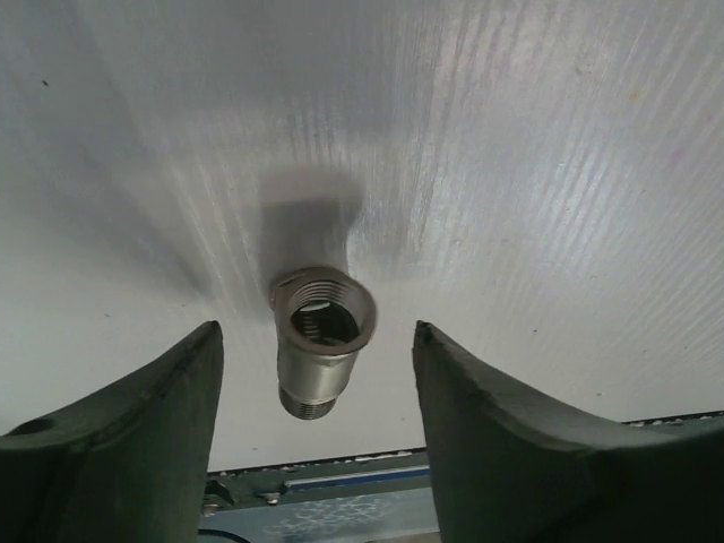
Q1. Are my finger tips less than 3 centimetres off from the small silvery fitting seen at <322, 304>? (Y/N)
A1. Y

